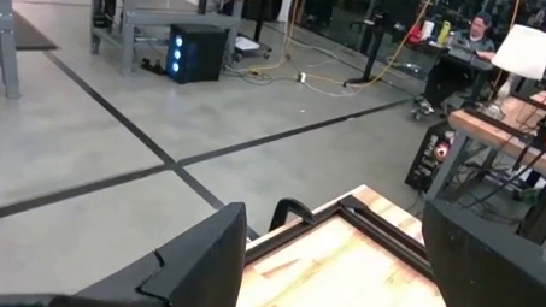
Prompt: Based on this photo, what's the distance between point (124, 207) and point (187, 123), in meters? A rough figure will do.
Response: That's roughly 1.14 meters.

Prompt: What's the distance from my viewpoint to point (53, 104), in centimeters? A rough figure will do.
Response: Somewhere near 296 centimeters.

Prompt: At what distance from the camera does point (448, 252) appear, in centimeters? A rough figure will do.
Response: It's about 9 centimeters away.

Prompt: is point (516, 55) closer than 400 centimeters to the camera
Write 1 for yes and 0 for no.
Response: 1

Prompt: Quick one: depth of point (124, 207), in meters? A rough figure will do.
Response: Somewhere near 2.17 meters.

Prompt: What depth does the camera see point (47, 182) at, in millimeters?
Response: 2212 millimeters from the camera.

